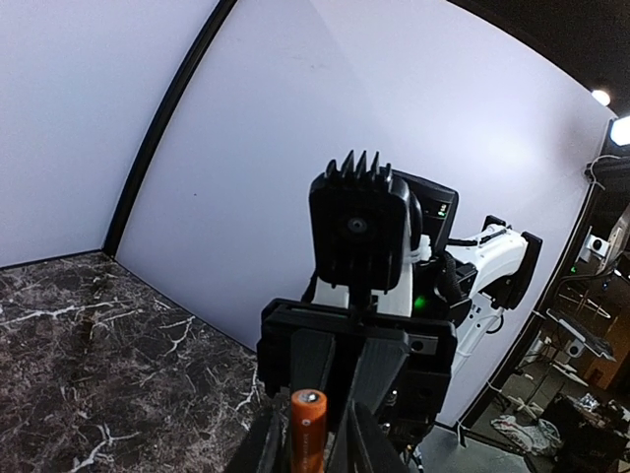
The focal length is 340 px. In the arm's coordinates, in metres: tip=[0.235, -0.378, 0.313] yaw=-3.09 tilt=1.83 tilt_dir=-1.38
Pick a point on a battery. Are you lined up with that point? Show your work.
Battery: pixel (309, 403)
Spot straight below the gripper: (314, 417)
Error right in the picture ≈ -0.005 m
Error up in the picture ≈ -0.005 m (as if seen from straight overhead; perspective puts the point's pixel above the landing spot)
Picture right, in the arm's axes = (cos(yaw), sin(yaw)) = (cos(-3.09), sin(-3.09)) = (-0.999, -0.052)
Picture up, in the arm's axes = (-sin(yaw), cos(yaw)) = (0.052, -0.999)
Move = error right * picture right + error up * picture up = -0.005 * (-0.999, -0.052) + (-0.005) * (0.052, -0.999) = (0.005, 0.005) m
Target = tip + move = (0.235, -0.378) + (0.005, 0.005) = (0.240, -0.373) m
Distance to move = sqrt(0.005^2 + 0.005^2) = 0.007 m
Lined up (within 0.02 m)? 0.007 < 0.02, so yes
